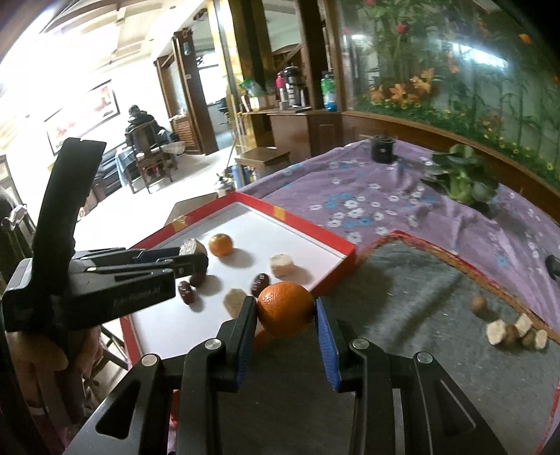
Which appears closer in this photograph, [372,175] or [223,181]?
[372,175]

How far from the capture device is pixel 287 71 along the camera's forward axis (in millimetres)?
1383

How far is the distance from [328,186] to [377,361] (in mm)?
388

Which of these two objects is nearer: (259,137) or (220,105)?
(259,137)

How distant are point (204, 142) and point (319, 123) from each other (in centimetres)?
273.2

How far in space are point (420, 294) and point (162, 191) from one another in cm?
303.8

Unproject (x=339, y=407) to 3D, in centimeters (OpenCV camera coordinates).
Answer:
(4.7, 13.1, 13.9)

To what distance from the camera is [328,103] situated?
4.104 feet

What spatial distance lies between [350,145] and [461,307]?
1.761 ft

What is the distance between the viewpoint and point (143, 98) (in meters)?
2.951

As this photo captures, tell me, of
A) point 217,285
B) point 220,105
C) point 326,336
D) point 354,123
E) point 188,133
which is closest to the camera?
point 326,336

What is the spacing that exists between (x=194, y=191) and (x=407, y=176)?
7.726ft

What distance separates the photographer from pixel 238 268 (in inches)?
10.40

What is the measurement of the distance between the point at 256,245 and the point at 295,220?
6.4cm

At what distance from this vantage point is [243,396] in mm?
155

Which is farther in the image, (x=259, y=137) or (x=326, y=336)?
(x=259, y=137)

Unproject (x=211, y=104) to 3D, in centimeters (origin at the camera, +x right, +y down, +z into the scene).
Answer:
(-140.9, -289.2, 343.1)

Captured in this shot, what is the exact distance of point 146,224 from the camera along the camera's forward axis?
194.4 centimetres

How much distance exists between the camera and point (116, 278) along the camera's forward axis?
0.097 m

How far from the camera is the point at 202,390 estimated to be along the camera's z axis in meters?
0.053

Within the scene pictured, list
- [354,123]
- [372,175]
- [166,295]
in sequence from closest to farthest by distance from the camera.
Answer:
[166,295] → [372,175] → [354,123]

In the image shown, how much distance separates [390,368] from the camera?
6.4 cm

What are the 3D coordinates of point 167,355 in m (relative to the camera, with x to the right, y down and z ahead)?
(-0.117, 0.109, 0.179)
